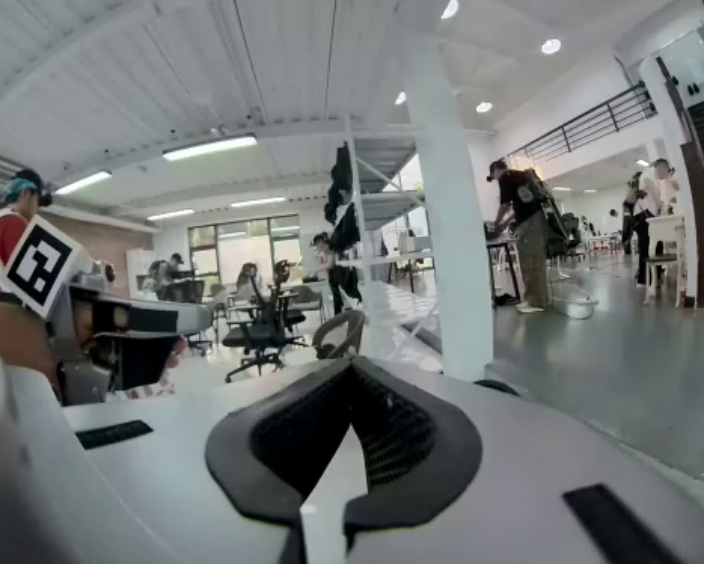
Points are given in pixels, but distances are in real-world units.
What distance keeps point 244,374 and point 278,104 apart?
287.8 centimetres

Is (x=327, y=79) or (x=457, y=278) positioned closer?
(x=457, y=278)

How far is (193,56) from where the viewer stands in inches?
42.66

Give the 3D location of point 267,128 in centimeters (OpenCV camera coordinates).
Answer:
(-106.0, -186.6, 231.7)

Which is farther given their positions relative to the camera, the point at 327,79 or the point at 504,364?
the point at 327,79

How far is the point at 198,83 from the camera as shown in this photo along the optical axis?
4.578 feet

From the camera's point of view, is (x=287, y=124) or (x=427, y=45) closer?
(x=427, y=45)

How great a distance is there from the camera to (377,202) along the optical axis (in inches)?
60.62

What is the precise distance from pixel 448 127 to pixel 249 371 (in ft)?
8.664

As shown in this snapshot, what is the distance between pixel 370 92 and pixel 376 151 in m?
1.164

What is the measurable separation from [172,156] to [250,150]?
50.16 inches

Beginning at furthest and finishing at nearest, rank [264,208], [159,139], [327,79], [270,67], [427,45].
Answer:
[264,208], [159,139], [327,79], [270,67], [427,45]

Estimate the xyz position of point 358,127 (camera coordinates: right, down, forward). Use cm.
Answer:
(8.5, -205.1, 260.0)

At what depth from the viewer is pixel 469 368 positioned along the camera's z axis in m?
1.282

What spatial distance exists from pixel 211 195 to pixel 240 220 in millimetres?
858

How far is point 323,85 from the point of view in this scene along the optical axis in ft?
5.842

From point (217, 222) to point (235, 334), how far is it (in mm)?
3755

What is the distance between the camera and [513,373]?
1.136 m

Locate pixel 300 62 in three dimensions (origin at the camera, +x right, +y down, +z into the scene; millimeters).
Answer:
(-464, -1929, 1436)

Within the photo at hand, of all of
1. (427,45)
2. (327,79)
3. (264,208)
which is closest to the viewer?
(427,45)

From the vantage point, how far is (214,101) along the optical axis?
1702 millimetres

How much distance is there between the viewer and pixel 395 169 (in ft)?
6.407

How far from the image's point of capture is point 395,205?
1734 millimetres
